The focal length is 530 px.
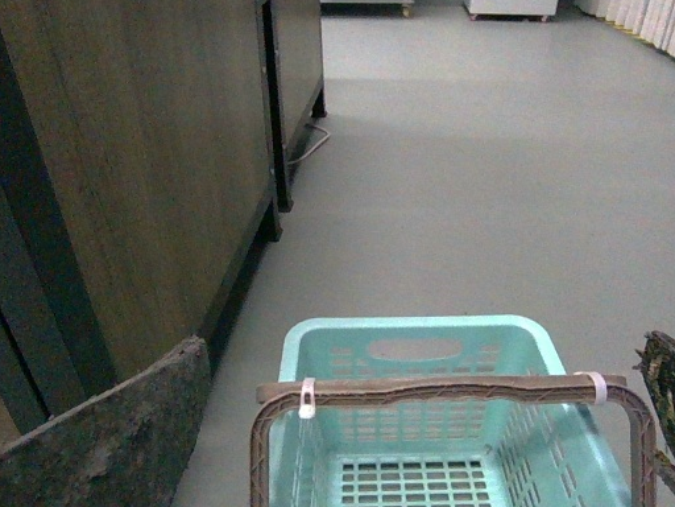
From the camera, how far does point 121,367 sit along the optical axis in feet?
1.619

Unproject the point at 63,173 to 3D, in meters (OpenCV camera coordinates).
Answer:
(-0.202, -0.059, 0.398)

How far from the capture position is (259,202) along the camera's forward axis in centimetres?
101.6

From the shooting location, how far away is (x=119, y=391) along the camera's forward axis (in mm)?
77

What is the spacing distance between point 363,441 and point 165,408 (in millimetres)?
606

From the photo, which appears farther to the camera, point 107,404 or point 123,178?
point 123,178

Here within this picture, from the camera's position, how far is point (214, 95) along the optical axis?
29.01 inches

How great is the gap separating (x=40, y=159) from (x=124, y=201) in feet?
0.414

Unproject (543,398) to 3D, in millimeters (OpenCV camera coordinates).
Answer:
(144, 100, 360)

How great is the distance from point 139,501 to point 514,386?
0.321 metres

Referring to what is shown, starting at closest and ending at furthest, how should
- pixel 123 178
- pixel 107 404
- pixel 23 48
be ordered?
pixel 107 404 < pixel 23 48 < pixel 123 178

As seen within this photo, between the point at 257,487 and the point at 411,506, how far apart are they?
12.03 inches

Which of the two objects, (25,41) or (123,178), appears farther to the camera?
(123,178)

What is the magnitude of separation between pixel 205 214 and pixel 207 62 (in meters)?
0.204

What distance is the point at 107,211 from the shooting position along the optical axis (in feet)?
1.513

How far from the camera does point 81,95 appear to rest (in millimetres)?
416

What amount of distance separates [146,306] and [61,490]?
0.501m

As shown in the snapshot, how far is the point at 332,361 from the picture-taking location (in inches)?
23.55

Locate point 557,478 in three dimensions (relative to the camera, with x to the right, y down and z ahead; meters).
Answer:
(0.207, 0.212, 0.488)

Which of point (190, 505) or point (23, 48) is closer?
point (23, 48)

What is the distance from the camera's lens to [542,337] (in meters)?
0.557

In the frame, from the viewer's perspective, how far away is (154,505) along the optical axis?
0.084 m

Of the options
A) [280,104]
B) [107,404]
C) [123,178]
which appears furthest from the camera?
[280,104]
